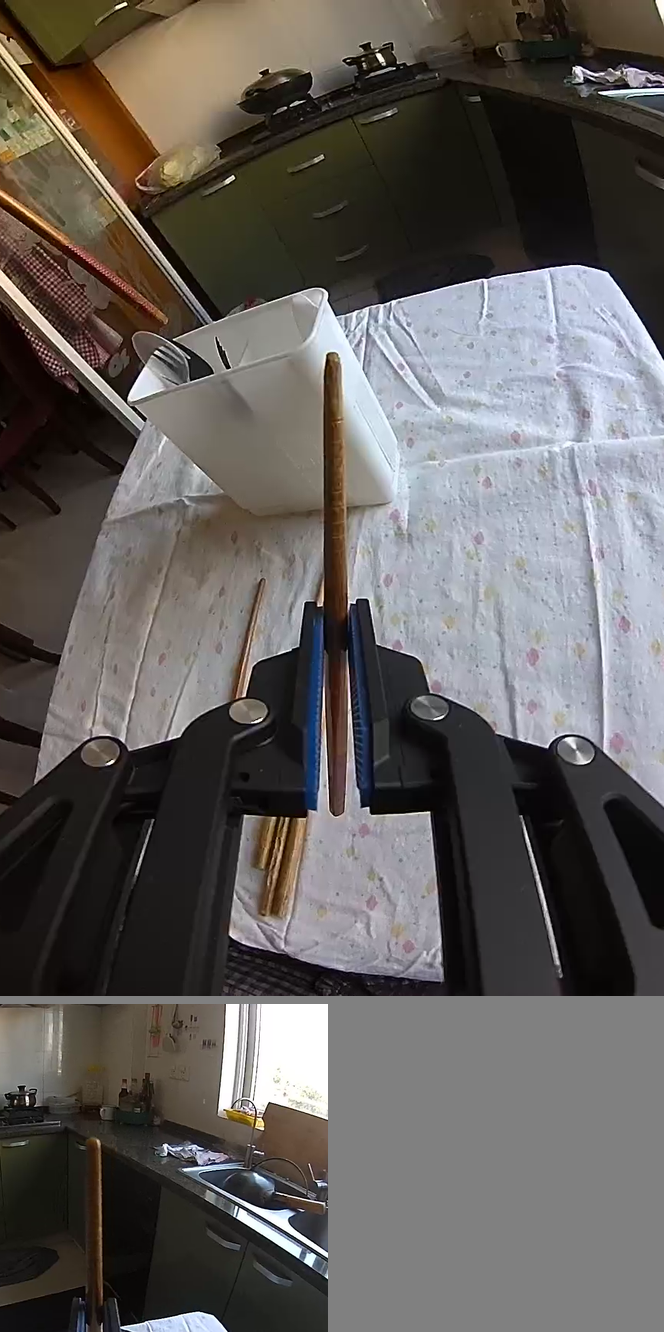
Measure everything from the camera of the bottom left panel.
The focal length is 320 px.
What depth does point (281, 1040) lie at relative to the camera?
4.582ft

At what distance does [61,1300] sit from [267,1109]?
138.0 centimetres

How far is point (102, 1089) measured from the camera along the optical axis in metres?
2.35

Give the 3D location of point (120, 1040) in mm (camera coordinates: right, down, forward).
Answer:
(-261, -913, 2145)

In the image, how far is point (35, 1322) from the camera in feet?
4.28

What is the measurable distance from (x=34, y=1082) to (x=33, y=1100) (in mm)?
309

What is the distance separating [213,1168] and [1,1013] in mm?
1744

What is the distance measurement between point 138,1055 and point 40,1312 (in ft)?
5.51

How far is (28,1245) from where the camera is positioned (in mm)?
1909

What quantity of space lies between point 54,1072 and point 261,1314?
206.7 centimetres

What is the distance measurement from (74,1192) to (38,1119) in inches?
19.81

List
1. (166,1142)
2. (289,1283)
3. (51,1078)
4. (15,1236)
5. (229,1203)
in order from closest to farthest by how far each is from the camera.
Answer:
(289,1283) → (229,1203) → (166,1142) → (15,1236) → (51,1078)

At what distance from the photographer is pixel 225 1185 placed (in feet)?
3.72

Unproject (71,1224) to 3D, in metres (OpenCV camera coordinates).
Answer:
(-0.589, 0.354, 1.962)

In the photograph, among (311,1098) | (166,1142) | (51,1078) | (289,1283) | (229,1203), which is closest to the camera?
(289,1283)

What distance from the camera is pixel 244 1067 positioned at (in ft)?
5.23

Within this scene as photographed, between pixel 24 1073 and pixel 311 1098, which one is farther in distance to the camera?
pixel 24 1073

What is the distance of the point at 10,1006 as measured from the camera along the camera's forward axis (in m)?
1.82

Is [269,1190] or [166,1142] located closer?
[269,1190]

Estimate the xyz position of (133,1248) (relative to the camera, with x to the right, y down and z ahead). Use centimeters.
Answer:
(-12.8, 34.2, 133.2)

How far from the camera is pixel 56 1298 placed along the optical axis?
149.4 centimetres

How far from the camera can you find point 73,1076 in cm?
228.6

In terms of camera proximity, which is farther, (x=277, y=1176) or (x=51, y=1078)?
(x=51, y=1078)
